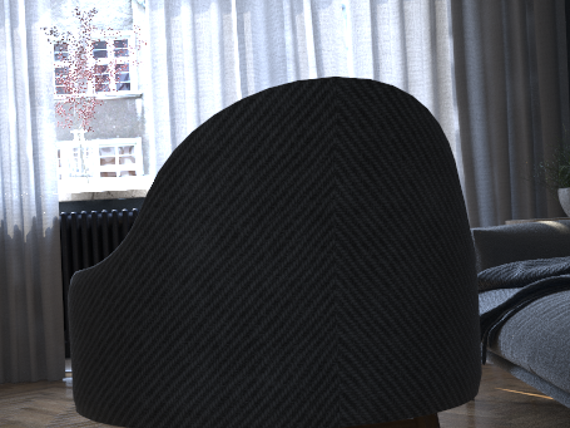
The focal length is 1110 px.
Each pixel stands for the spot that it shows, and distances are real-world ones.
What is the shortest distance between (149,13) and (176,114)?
474mm

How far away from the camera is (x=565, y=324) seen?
261 centimetres

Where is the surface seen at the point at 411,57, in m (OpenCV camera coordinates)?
(0.55, -0.68, 4.89)

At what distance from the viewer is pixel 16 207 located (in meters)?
4.88

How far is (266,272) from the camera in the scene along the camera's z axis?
1.45 metres

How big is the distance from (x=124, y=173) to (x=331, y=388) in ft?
12.9

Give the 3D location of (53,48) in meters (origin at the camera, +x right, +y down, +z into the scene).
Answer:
(-1.12, -0.80, 5.29)

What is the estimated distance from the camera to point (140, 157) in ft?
17.3

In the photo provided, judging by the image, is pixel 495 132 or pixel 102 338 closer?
pixel 102 338

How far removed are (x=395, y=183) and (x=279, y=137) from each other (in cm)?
17

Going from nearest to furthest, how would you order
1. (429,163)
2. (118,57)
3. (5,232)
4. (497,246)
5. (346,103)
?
(346,103) < (429,163) < (497,246) < (5,232) < (118,57)

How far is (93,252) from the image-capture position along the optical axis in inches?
194

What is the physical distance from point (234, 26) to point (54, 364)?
1.69m

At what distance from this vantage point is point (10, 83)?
489 centimetres

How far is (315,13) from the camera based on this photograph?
16.0 feet

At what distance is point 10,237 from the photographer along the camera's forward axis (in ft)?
15.9

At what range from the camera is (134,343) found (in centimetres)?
151

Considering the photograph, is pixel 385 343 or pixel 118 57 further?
pixel 118 57

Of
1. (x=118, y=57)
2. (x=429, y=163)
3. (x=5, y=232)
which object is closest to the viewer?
(x=429, y=163)

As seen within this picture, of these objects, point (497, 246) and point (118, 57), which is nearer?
point (497, 246)

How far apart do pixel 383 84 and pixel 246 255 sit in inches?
11.2

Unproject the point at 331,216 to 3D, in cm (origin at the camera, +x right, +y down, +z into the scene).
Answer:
(6, 0, 145)

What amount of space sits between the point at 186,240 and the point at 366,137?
10.7 inches
